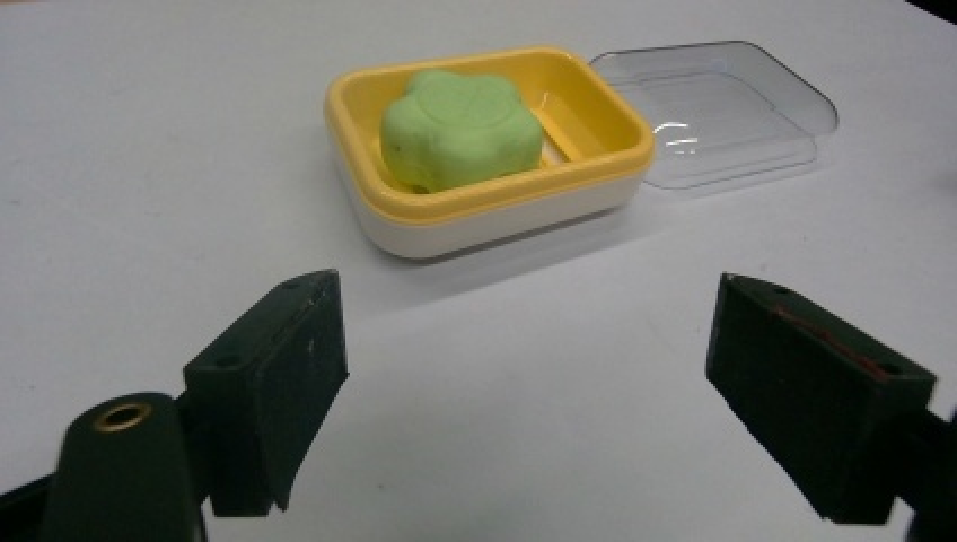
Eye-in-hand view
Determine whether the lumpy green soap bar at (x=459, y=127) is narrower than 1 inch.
no

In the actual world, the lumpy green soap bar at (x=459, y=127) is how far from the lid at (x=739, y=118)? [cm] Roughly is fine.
Estimated: 21 centimetres.

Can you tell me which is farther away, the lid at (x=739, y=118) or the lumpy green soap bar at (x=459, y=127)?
The lid is further away.

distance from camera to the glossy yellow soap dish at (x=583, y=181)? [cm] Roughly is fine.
Its depth is about 20 centimetres.

